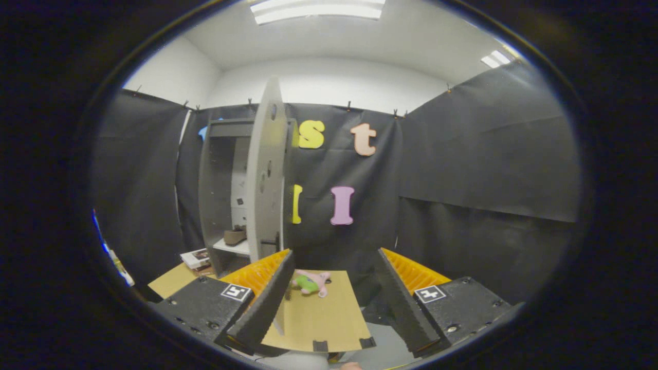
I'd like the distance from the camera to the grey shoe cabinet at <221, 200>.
0.717 meters
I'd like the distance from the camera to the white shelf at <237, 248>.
0.632 meters
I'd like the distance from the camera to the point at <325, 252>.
1.178 meters
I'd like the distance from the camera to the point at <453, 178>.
0.646 meters
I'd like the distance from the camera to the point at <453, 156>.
0.638 meters
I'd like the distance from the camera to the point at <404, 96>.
1.180 meters
